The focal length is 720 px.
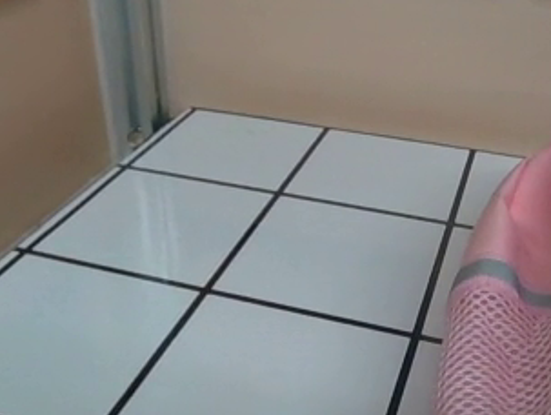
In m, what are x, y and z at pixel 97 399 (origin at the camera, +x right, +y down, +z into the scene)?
(-0.068, 0.074, 0.275)

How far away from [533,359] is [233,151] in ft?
0.957

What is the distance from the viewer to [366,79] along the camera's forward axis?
50.2 cm

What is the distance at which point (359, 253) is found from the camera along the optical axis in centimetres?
36.3

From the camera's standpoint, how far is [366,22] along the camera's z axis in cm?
48.5

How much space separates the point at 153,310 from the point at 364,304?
0.095 m

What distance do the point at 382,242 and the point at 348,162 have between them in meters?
0.094

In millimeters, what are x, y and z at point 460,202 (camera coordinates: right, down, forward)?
(106, -2, 408)

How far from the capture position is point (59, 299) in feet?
1.087

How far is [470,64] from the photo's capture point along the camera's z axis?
18.64 inches

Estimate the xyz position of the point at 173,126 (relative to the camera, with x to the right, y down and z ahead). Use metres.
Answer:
(-0.069, -0.055, 0.504)

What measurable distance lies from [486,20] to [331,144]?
12.5 centimetres

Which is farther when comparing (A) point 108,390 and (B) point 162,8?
(B) point 162,8

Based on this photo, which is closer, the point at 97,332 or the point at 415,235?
the point at 97,332

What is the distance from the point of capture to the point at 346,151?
46.6cm

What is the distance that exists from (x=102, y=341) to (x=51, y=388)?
32 millimetres

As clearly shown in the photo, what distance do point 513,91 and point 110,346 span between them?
31.3 centimetres

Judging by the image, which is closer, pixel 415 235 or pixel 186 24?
pixel 415 235

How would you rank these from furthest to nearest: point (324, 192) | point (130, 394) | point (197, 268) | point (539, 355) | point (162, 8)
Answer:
point (162, 8) > point (324, 192) > point (197, 268) > point (130, 394) > point (539, 355)

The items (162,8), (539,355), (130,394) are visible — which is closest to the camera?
(539,355)

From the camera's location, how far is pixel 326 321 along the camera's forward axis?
315 mm

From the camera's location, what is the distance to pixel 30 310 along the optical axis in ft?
1.061

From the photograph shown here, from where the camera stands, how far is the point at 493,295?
0.757 feet
